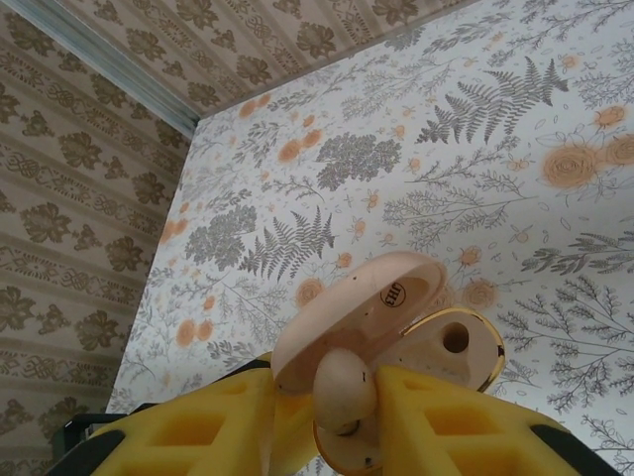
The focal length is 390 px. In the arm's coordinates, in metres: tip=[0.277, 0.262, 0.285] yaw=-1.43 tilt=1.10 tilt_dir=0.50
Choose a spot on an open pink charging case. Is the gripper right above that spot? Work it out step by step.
Open pink charging case: pixel (441, 360)
Spot straight below the gripper: (324, 385)
Error right in the image ≈ 0.022 m
Error up in the image ≈ 0.006 m
Image right, in the arm's axes = (cos(yaw), sin(yaw)) = (cos(-1.43), sin(-1.43)) = (0.140, -0.990)
Image up, in the arm's axes = (-sin(yaw), cos(yaw)) = (0.990, 0.140)
Move = error right × image right + error up × image up = 0.022 × (0.140, -0.990) + 0.006 × (0.990, 0.140) = (0.009, -0.021) m
New position = tip + move = (0.277, 0.262) + (0.009, -0.021) = (0.286, 0.241) m
Length of the move = √(0.009² + (-0.021)²) = 0.023 m
Lined up (within 0.02 m)? 0.023 ≥ 0.02, so no
